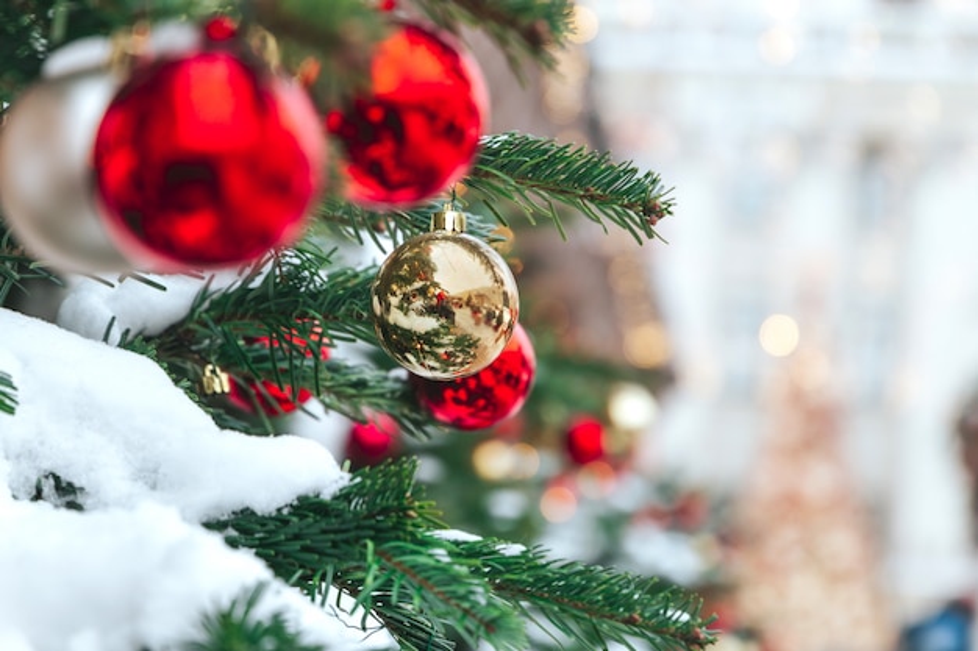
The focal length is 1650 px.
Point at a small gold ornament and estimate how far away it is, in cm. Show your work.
Location: (444, 302)
Endpoints: (441, 378), (449, 205)
Apparent size = sqrt((449 - 441)**2 + (378 - 205)**2) = 173 px
Physical size ~ 7.6 cm
Depth = focal length * physical size / apparent size = 1650 * 7.6 / 173 = 72.5 cm
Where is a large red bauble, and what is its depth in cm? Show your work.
Location: (207, 161)
Endpoints: (100, 200), (317, 122)
Apparent size = sqrt((317 - 100)**2 + (200 - 122)**2) = 231 px
Physical size ~ 7.3 cm
Depth = focal length * physical size / apparent size = 1650 * 7.3 / 231 = 52.1 cm
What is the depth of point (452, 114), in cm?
60.4
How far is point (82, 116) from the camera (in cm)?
53.9
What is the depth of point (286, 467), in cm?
69.8
